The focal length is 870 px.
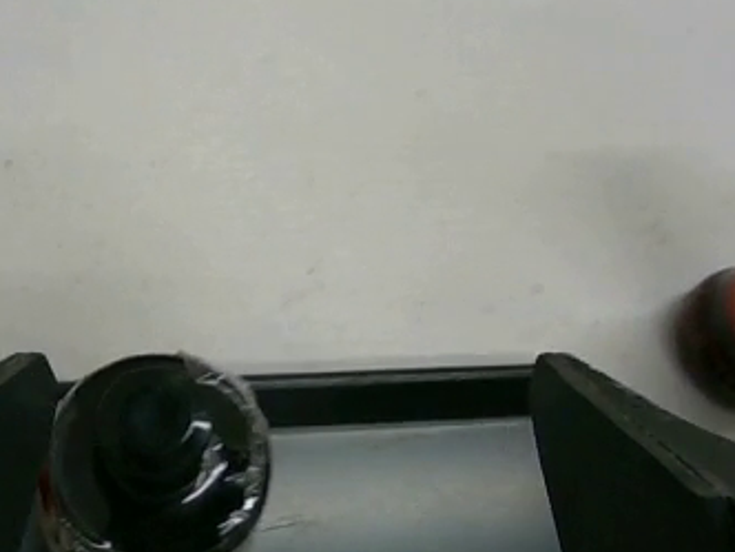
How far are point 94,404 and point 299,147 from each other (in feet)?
0.680

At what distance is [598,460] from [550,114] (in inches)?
13.51

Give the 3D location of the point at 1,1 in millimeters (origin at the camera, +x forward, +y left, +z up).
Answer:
(383, 167, 125)

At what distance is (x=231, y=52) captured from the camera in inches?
15.86

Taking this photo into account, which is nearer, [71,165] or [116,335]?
[116,335]

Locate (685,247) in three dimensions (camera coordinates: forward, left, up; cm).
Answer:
(42.3, -15.2, 1.4)

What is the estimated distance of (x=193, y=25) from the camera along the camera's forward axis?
0.404m

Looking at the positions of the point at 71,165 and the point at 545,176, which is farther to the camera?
the point at 545,176

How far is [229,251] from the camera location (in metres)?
0.360

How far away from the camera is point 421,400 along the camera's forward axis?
0.341 m

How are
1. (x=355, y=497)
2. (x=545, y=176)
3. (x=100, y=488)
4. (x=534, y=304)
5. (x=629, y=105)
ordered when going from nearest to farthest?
1. (x=100, y=488)
2. (x=355, y=497)
3. (x=534, y=304)
4. (x=545, y=176)
5. (x=629, y=105)

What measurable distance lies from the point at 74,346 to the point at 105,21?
0.525 ft

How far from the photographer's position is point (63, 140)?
36.1 centimetres

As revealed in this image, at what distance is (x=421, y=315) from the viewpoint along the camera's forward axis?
37.0 cm

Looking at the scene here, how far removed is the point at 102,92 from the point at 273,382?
158mm

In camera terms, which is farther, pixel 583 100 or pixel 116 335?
pixel 583 100

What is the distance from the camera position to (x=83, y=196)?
353mm

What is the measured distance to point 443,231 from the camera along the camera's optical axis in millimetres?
391

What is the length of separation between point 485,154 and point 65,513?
27.6cm

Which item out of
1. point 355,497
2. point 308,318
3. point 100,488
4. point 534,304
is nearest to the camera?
point 100,488

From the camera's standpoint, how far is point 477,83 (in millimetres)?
433

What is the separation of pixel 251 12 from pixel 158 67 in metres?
0.058

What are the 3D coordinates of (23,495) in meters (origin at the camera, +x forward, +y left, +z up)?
(0.133, 0.054, -0.035)
